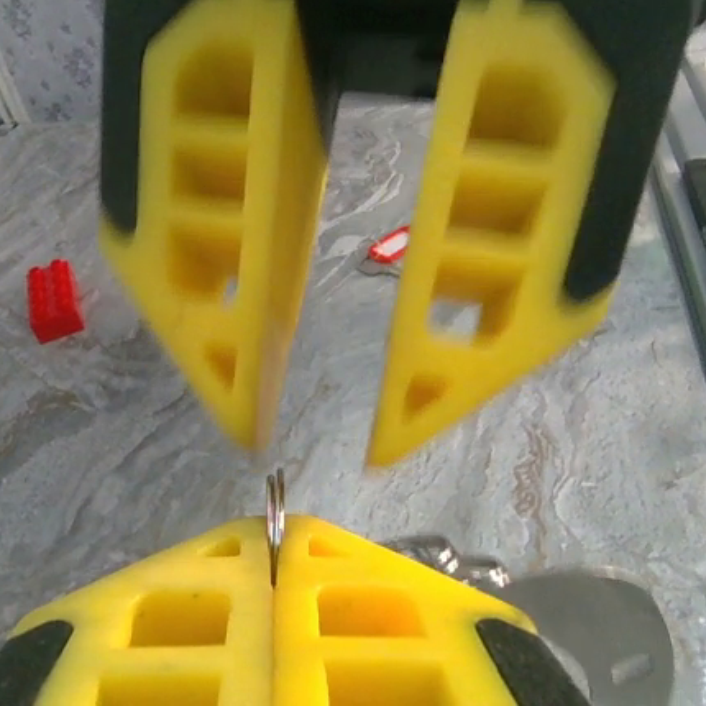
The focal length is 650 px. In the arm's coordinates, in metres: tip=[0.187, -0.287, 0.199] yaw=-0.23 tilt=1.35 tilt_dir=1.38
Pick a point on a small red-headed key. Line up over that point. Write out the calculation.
Small red-headed key: at (389, 247)
Going straight down, the gripper lands: below the image
Offset right in the image ≈ 0.053 m
Offset up in the image ≈ 0.327 m
Image right, in the arm's axes = (cos(yaw), sin(yaw)) = (cos(-0.23), sin(-0.23)) = (0.974, -0.228)
Image up, in the arm's axes = (-sin(yaw), cos(yaw)) = (0.228, 0.974)
Move = offset right * image right + offset up * image up = 0.053 * (0.974, -0.228) + 0.327 * (0.228, 0.974) = (0.126, 0.306) m
Target = tip + move = (0.187, -0.287) + (0.126, 0.306) = (0.313, 0.019) m
Distance to move = sqrt(0.126^2 + 0.306^2) = 0.331 m
Lined up to begin with (within 0.02 m)? 0.331 >= 0.02, so no
